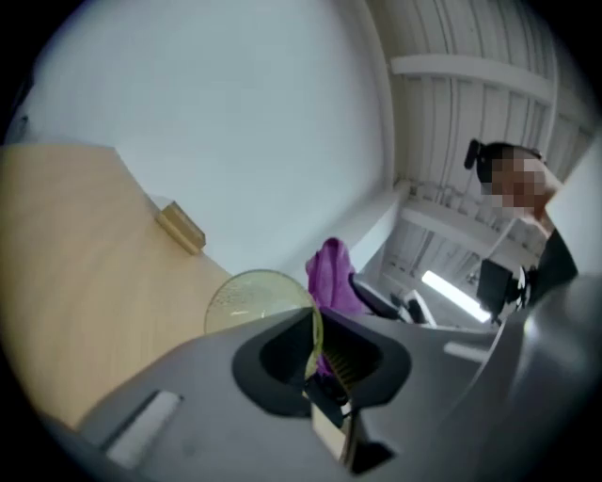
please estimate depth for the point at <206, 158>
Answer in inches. That's 18.5 in.
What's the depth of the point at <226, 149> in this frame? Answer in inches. I'd estimate 19.8 in.
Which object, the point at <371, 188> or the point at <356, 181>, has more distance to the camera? The point at <371, 188> is further away.
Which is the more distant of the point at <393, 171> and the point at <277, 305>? The point at <393, 171>.
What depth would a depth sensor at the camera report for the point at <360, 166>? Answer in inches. 42.2 in from the camera.
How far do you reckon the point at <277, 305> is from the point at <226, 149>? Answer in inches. Estimated: 26.3 in.
